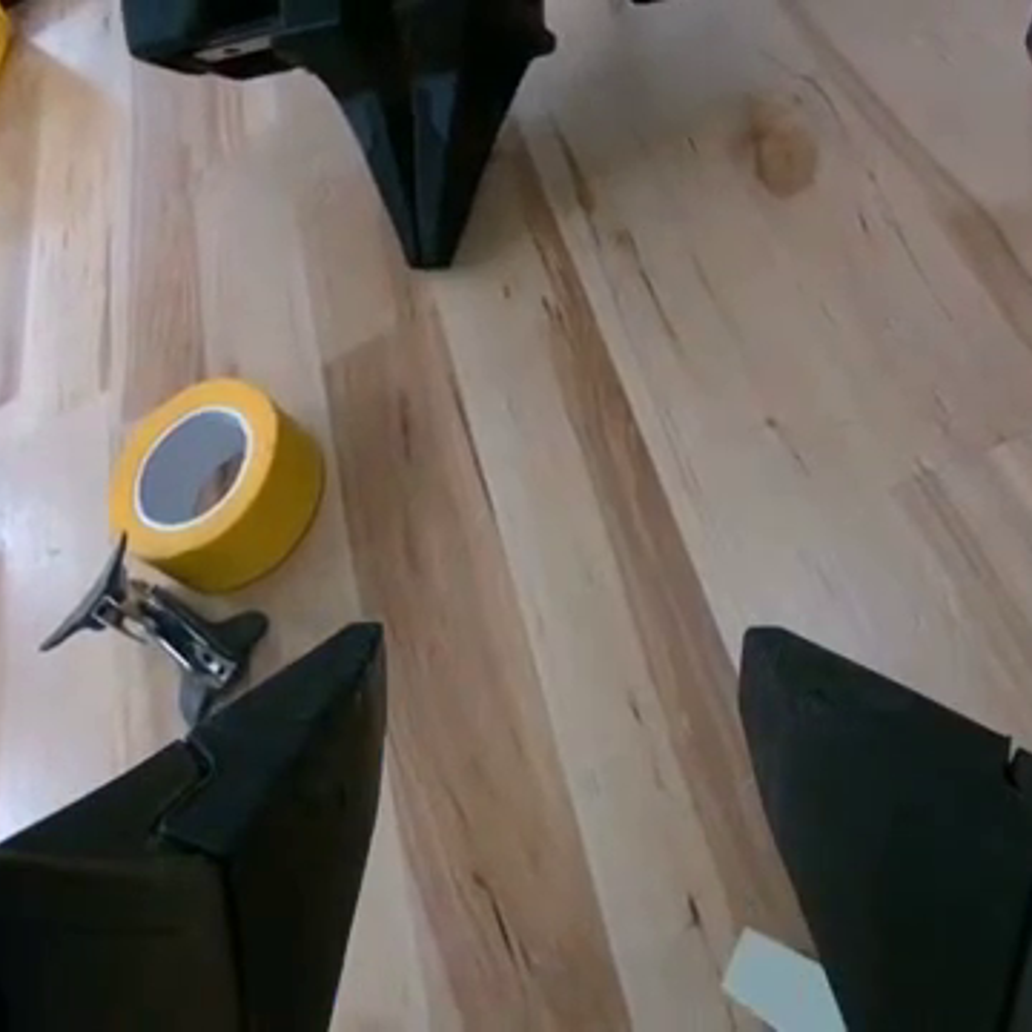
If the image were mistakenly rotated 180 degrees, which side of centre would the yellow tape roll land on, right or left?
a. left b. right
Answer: b.
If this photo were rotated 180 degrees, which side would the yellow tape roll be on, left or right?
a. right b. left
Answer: a.
